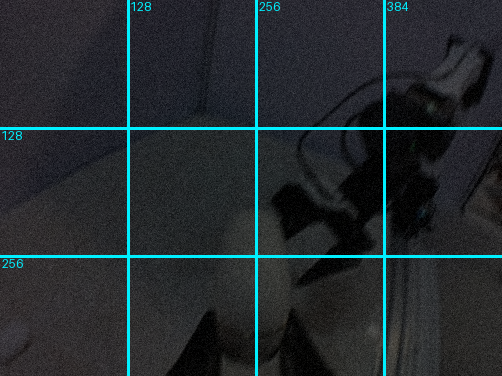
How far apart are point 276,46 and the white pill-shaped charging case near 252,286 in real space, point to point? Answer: Around 0.861 metres.
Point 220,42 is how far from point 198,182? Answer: Around 0.565 metres.
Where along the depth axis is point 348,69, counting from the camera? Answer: Around 0.719 metres.
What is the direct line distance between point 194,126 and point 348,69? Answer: Around 0.518 metres.
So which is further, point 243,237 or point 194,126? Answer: Point 194,126.
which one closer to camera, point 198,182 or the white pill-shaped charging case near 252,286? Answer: The white pill-shaped charging case near 252,286.
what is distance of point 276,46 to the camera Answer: Around 0.784 metres.
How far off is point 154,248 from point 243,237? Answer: Around 0.384 metres.
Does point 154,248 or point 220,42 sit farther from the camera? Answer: Point 220,42.
